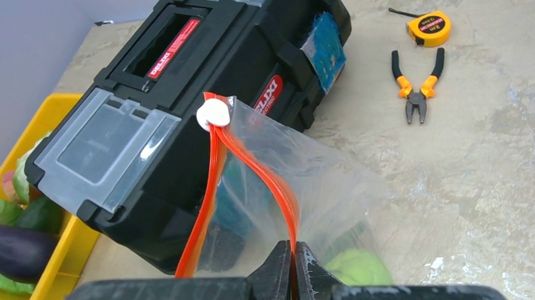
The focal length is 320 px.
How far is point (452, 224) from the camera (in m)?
0.386
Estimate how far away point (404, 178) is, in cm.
42.9
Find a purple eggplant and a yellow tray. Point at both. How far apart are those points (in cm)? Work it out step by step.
Purple eggplant: at (15, 249), depth ≈ 46.3 cm
Yellow tray: at (66, 265), depth ≈ 47.7 cm
Gap in the image plane ≈ 7.0 cm
Depth gap = 47.7 − 46.3 = 1.4 cm
Straight-line distance = √(gap in the image plane² + depth gap²) = √(7.0² + 1.4²) = 7.1 cm
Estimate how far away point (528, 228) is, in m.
0.361
